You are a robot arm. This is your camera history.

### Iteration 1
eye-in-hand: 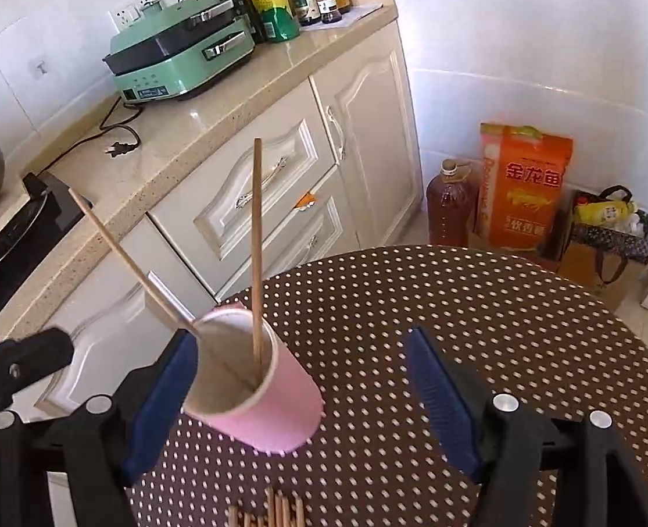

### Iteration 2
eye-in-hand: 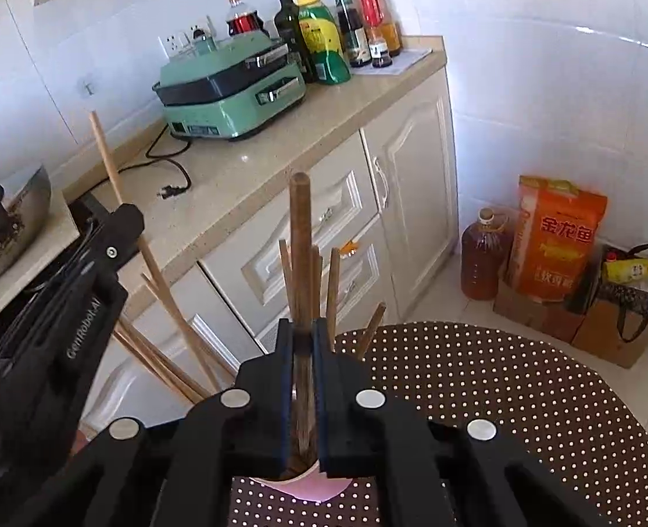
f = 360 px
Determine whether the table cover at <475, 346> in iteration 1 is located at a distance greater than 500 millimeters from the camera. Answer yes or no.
No.
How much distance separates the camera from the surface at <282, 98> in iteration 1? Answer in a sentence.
The surface at <282, 98> in iteration 1 sits about 577 millimeters away.
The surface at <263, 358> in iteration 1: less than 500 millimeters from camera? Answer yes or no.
Yes.
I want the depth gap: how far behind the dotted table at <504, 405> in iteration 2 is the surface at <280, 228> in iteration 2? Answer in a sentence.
The surface at <280, 228> in iteration 2 is farther by 303 millimeters.
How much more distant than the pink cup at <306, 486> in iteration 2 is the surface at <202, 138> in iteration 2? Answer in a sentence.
It's 514 millimeters deeper.
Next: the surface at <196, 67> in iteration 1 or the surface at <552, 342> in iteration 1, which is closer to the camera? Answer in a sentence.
The surface at <552, 342> in iteration 1 is the nearer one.
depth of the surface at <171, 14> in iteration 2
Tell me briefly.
Around 758 millimeters.
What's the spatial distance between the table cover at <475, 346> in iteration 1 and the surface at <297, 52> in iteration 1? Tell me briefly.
Estimated: 621 millimeters.
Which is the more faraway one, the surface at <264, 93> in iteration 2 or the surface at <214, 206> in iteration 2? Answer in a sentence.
The surface at <264, 93> in iteration 2 is farther.
